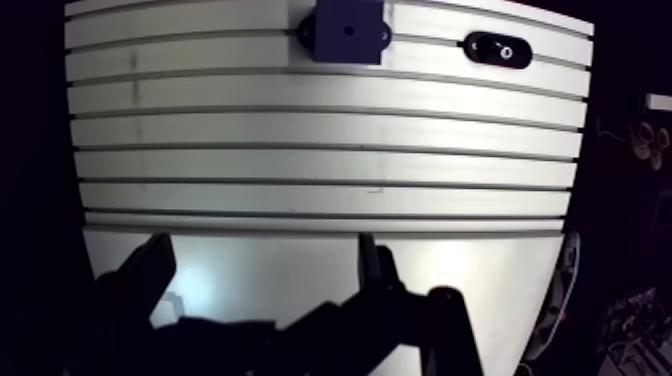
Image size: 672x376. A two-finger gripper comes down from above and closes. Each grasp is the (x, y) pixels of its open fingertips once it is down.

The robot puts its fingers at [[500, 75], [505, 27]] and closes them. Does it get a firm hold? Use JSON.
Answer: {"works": true}

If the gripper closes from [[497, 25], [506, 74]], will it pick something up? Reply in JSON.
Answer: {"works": true}

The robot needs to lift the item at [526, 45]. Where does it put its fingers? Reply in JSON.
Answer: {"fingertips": [[500, 76], [505, 27]]}

